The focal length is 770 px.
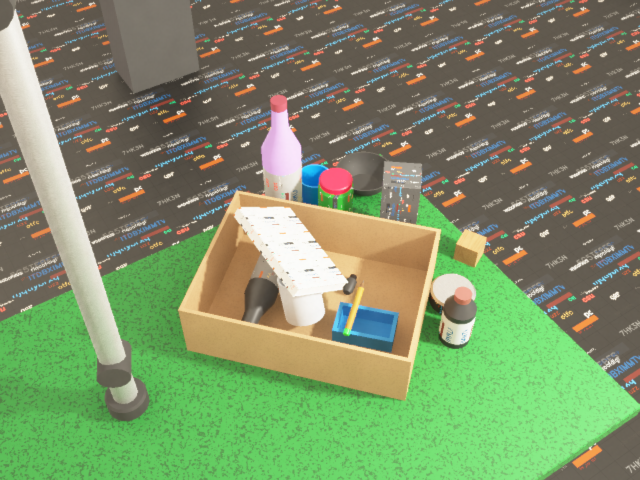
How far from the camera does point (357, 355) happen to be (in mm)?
1251

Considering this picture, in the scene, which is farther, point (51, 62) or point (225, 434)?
point (51, 62)

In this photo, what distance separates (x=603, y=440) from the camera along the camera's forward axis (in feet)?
7.43

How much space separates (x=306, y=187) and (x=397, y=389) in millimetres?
475

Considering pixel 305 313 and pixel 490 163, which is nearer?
pixel 305 313

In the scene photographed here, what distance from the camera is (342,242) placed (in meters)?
1.51

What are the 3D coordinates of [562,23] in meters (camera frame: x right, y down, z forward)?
(1.191, -1.063, 3.758)

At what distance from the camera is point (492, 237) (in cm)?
280.8

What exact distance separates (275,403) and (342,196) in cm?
41.2

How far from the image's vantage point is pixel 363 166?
1.69 m

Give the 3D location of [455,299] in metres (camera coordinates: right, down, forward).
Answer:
(0.232, 0.102, 1.312)

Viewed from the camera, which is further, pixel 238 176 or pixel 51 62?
pixel 51 62

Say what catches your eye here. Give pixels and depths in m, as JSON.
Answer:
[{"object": "book", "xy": [290, 250], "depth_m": 1.336}, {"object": "bottle", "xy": [281, 156], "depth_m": 1.442}]

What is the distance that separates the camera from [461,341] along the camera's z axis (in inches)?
53.88

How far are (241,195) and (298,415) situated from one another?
0.44 metres

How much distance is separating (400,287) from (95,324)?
1.992ft

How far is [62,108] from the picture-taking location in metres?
3.32

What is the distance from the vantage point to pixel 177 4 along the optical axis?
3.21 metres
